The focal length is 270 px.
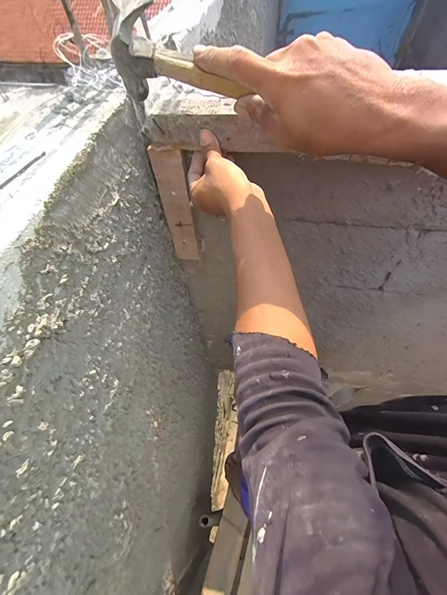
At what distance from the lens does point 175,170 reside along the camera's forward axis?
0.423 metres

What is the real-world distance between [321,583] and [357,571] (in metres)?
0.021

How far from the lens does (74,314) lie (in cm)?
29.8

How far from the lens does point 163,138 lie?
1.245 feet

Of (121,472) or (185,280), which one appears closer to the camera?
(121,472)

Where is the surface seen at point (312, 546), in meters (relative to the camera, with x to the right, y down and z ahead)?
(0.055, 0.154, 0.165)

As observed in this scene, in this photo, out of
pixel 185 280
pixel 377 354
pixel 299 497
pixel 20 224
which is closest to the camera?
pixel 299 497

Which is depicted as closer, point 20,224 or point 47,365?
point 20,224

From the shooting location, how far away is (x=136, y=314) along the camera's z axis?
449 mm

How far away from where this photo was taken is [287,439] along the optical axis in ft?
0.737

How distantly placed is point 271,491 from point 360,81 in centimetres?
32.8

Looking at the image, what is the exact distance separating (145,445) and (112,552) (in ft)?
0.558

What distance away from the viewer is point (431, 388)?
3.597ft

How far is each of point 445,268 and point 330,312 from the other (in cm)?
27.8

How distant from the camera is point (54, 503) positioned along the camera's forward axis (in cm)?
31.0

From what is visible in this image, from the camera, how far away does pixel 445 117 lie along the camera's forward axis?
0.202m

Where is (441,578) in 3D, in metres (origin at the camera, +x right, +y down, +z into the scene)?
(0.110, 0.142, 0.135)

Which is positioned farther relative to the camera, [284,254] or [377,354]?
[377,354]

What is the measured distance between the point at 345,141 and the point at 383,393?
4.414 feet

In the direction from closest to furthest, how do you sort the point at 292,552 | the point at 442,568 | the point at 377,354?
the point at 442,568, the point at 292,552, the point at 377,354

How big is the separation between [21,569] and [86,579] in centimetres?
19.3

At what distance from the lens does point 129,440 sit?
490 millimetres

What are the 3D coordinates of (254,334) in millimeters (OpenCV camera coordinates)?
(34, 41, 296)
